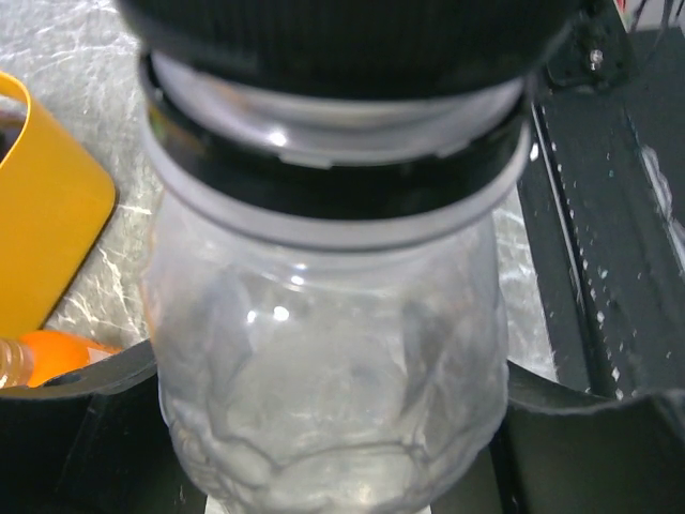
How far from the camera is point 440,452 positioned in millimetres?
74

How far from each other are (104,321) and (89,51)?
1.163 feet

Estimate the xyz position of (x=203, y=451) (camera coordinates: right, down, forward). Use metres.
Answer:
(-0.026, 0.036, 0.077)

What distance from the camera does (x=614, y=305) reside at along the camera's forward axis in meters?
0.288

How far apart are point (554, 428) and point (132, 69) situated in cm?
55.7

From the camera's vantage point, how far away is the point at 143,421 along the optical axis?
0.247 ft

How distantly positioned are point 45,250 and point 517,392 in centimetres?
38.0

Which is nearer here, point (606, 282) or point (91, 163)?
point (606, 282)

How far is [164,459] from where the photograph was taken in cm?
8.3

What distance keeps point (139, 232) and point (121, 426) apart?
35.7cm

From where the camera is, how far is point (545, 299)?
11.91 inches

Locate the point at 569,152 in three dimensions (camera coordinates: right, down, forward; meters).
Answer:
(0.185, -0.086, 0.336)

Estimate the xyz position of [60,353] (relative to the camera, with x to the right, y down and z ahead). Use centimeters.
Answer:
(-18.1, 6.1, 26.8)

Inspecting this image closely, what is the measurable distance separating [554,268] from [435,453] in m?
0.277

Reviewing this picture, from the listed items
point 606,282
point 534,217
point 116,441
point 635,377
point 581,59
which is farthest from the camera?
point 581,59

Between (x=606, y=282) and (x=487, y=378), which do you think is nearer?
(x=487, y=378)

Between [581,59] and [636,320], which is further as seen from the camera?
[581,59]

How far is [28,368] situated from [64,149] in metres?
0.177

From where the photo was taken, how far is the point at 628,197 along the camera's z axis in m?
0.312

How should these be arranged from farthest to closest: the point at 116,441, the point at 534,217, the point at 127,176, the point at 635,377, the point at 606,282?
the point at 127,176 > the point at 534,217 > the point at 606,282 > the point at 635,377 > the point at 116,441

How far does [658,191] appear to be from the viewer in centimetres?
30.7

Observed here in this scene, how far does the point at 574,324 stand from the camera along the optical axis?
29.3 cm

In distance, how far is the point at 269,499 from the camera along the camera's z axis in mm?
74
